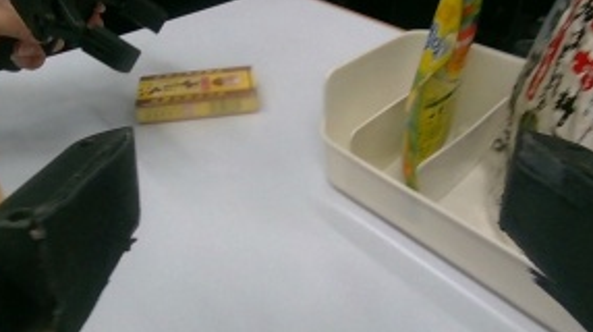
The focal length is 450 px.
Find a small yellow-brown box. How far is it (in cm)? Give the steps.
Pixel: (210, 92)
Edge pixels: (138, 100), (256, 88)
Size in the image = √((256 − 138)² + (100 − 88)²) = 119 px
Physical size ≈ 11.6 cm
Distance = focal length × physical size / size in the image = 450 × 11.6 / 119 = 43.9 cm
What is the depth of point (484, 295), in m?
0.28
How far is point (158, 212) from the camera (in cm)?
34.8
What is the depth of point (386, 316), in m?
0.27
